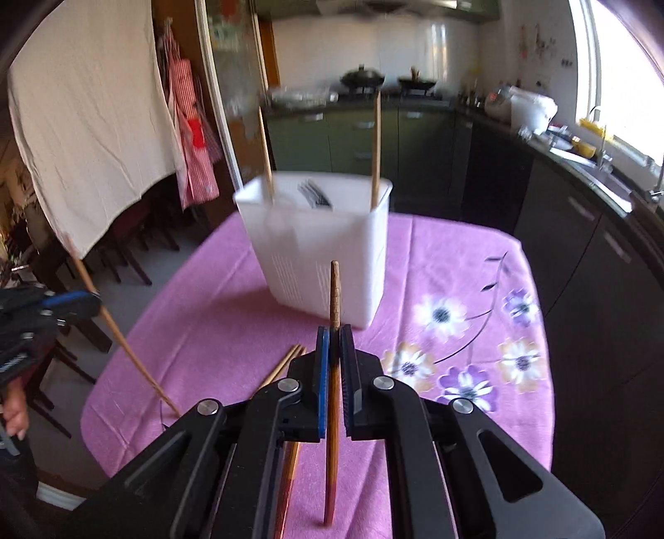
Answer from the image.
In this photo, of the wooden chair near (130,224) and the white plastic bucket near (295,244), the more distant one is the wooden chair.
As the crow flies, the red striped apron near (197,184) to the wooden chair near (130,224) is 75.5 cm.
